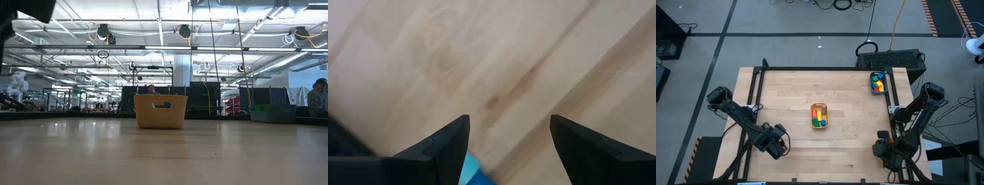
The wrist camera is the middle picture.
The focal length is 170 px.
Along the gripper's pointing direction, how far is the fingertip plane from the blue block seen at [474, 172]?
5.4cm more.
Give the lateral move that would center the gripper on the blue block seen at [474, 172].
Roughly 3.3cm left for the blue block seen at [474, 172].
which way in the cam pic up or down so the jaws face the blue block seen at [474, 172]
Move down in the image.
